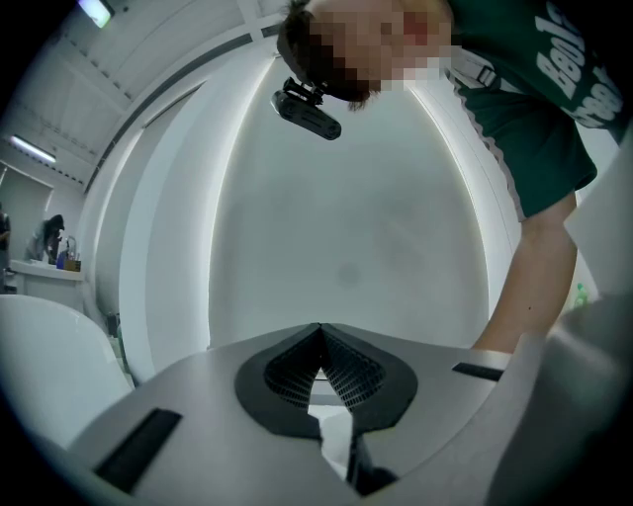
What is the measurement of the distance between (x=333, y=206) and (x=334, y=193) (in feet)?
0.117

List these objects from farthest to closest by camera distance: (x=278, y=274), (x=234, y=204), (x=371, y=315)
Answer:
(x=234, y=204), (x=278, y=274), (x=371, y=315)

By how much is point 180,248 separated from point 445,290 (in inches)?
25.52

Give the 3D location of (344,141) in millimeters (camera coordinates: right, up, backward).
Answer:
(79, 326, -373)

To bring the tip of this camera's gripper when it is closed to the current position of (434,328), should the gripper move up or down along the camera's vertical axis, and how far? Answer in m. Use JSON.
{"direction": "down", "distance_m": 0.117}

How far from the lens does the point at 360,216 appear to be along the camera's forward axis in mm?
331

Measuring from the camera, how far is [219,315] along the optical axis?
353mm

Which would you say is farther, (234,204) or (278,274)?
(234,204)

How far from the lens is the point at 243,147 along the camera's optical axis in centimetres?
43.8

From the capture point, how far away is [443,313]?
26.6 cm

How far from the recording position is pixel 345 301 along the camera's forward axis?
12.14 inches

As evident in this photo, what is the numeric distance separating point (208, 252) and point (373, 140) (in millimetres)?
587

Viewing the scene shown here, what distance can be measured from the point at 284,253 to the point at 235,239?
0.153 m

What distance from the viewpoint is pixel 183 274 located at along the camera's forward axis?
30.7cm

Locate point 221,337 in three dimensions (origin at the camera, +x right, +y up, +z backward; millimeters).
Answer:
(-269, -236, -342)

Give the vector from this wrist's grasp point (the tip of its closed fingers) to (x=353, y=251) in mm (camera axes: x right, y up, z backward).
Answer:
(71, 57, -212)

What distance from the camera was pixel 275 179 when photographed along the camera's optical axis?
38.7cm

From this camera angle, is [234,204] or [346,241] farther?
[234,204]

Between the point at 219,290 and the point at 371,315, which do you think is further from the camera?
the point at 219,290

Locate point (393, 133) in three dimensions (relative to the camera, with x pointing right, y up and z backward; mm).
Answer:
(230, 365, -355)

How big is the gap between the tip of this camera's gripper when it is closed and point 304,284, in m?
0.223

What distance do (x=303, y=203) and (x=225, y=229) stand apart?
0.795ft

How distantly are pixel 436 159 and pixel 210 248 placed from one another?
2.356 feet

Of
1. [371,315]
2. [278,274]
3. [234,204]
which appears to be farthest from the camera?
[234,204]

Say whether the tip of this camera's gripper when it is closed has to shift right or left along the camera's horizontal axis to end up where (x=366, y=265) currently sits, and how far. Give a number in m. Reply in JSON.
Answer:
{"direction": "right", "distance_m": 0.098}

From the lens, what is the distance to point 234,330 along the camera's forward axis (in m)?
0.339

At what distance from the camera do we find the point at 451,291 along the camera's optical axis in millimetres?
270
